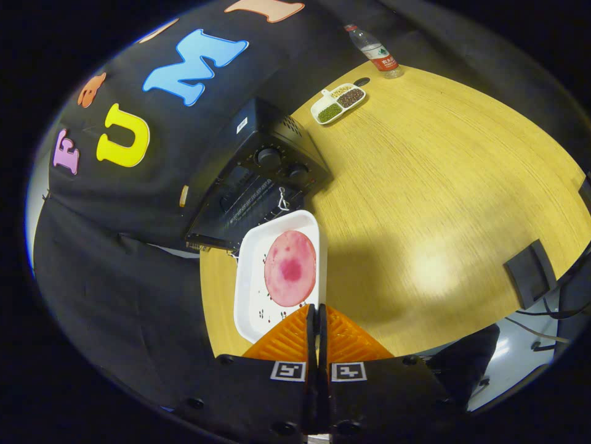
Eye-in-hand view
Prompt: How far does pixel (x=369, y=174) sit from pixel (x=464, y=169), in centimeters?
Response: Somewhere around 16.7 cm.

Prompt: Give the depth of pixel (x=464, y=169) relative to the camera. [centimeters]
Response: Around 19.0 cm.

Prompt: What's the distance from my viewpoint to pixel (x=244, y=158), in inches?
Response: 11.0 in.

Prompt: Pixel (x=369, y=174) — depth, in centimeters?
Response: 32.0 cm from the camera.

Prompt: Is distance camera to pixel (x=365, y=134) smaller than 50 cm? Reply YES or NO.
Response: YES

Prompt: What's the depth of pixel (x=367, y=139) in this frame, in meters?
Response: Pixel (x=367, y=139) sits about 0.349 m away.

